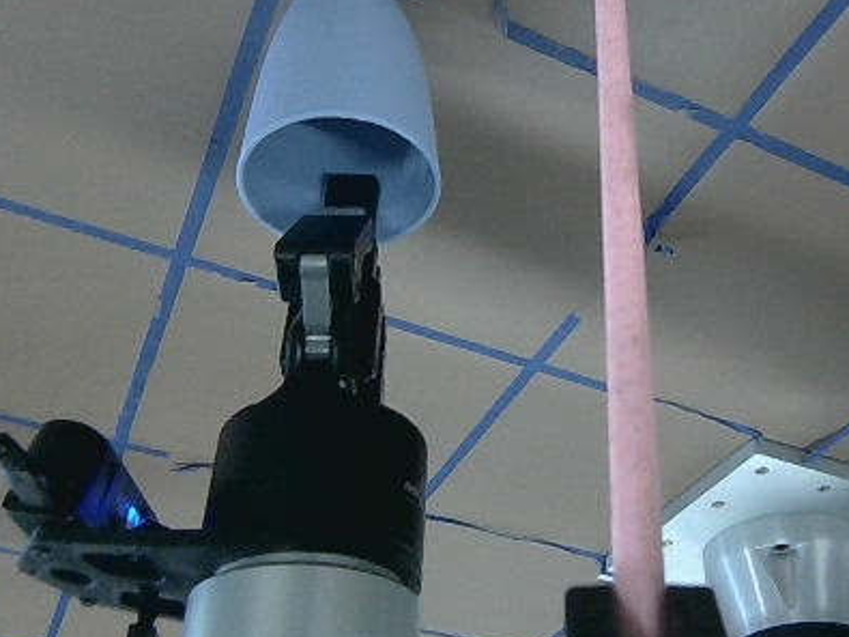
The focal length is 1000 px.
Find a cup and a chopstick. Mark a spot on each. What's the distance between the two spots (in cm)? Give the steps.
Cup: pixel (336, 93), depth ≈ 38.9 cm
Chopstick: pixel (617, 201), depth ≈ 20.1 cm
Difference across the image ≈ 11.5 cm
Depth difference = 38.9 − 20.1 = 18.8 cm
Straight-line distance = √(difference across the image² + depth difference²) = √(11.5² + 18.8²) = 22.0 cm
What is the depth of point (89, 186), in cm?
55.6
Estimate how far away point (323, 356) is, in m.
0.36
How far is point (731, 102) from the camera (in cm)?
51.3
